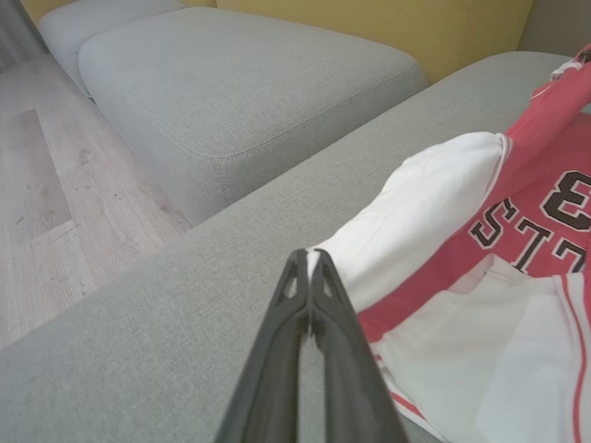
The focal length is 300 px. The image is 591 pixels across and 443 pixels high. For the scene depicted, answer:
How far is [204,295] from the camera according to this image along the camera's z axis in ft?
0.802

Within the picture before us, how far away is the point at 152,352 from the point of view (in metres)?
0.216

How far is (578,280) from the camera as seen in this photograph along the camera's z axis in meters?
0.184

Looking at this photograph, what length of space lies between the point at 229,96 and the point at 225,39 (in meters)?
0.320

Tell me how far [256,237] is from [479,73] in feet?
1.546

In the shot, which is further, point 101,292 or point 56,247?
point 56,247

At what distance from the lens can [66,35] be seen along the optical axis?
127.0cm

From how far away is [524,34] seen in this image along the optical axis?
73.8 cm

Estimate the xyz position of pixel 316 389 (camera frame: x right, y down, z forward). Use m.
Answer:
(0.012, 0.099, 0.171)

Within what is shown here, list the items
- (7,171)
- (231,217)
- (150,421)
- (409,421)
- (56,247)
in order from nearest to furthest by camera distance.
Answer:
(409,421), (150,421), (231,217), (56,247), (7,171)

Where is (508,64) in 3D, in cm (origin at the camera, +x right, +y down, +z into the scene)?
(36.4, -26.9, 49.6)

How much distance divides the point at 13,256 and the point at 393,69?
110.9 centimetres

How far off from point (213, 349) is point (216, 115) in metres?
0.412

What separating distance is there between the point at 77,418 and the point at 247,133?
0.400 meters

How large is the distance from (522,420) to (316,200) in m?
0.227

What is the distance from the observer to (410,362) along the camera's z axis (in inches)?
6.98

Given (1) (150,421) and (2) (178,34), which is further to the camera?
(2) (178,34)

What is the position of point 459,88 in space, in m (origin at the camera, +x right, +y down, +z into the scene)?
(0.248, -0.202, 0.447)

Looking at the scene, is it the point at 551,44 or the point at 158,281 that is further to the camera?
the point at 551,44

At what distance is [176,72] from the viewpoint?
65.2cm

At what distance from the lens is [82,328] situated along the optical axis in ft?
0.815

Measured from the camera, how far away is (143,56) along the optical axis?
0.768m

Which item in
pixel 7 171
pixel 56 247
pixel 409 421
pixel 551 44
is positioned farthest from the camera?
pixel 7 171
